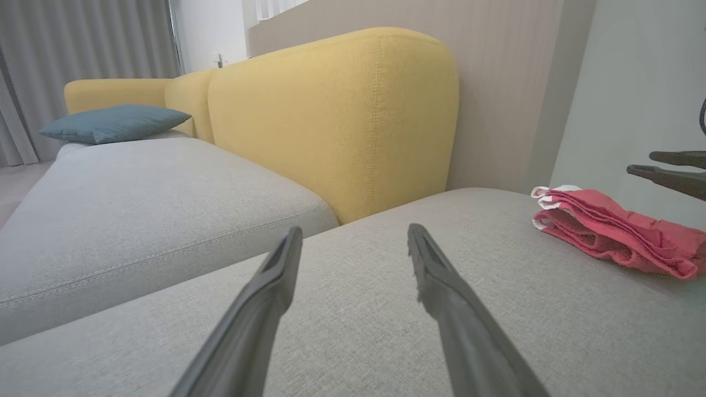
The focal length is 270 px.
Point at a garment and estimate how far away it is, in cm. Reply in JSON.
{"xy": [612, 232], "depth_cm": 26.2}
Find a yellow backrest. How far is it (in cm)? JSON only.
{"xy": [331, 121], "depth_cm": 57.0}
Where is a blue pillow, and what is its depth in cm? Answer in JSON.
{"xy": [110, 122], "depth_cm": 113.5}
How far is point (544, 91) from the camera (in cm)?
53.5
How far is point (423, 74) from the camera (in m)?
0.527
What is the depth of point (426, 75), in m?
0.532
